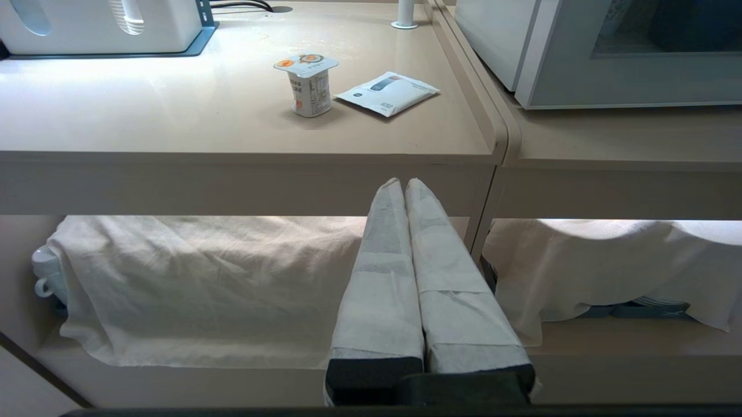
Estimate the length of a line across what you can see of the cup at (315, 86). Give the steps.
Real size: about 7.5 cm
Edges: (301, 54), (326, 111)
Size in pixels = sqrt((326 - 301)^2 + (111 - 54)^2) = 62 px
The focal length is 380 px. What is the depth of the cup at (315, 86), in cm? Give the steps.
Distance = focal length * real size / size in pixels = 380 * 7.5 / 62 = 46.0 cm
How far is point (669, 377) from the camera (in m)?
0.862
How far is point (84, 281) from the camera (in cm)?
73.9
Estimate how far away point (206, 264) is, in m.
0.731
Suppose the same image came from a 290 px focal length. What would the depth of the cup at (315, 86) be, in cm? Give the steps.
Distance = focal length * real size / size in pixels = 290 * 7.5 / 62 = 35.1 cm
